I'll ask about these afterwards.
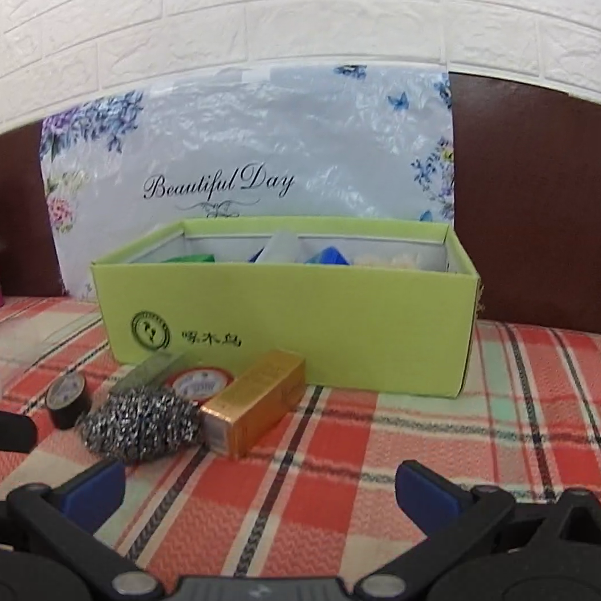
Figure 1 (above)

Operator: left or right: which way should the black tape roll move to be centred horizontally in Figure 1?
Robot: right
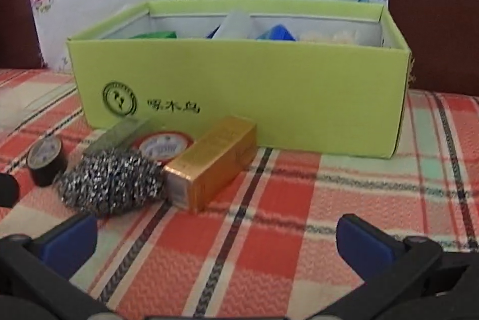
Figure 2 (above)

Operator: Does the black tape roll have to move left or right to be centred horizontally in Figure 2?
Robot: right
